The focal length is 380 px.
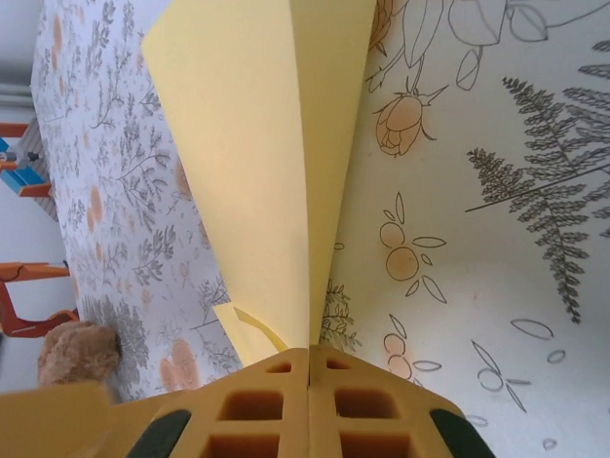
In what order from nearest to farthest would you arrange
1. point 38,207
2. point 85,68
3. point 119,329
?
point 85,68 < point 119,329 < point 38,207

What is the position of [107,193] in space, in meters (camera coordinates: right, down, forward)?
(-0.188, -0.034, 0.365)

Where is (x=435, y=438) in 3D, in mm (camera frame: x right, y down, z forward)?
(19, 31, 56)

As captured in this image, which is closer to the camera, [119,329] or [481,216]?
[481,216]

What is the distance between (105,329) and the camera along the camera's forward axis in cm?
41.0

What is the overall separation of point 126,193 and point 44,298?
39.1cm

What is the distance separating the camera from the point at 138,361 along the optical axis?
14.39 inches

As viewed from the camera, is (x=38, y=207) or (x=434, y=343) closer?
(x=434, y=343)

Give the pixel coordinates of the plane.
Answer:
(257, 161)

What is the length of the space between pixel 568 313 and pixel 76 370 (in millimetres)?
429

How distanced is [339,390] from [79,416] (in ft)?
0.274

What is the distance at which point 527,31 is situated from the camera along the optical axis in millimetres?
90

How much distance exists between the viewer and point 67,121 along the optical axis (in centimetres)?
45.1

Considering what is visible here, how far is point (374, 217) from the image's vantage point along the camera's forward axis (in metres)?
0.132

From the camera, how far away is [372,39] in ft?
0.402

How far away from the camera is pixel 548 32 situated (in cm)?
8.7

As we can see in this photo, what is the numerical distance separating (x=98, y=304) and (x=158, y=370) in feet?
0.588

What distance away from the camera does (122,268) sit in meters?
0.363
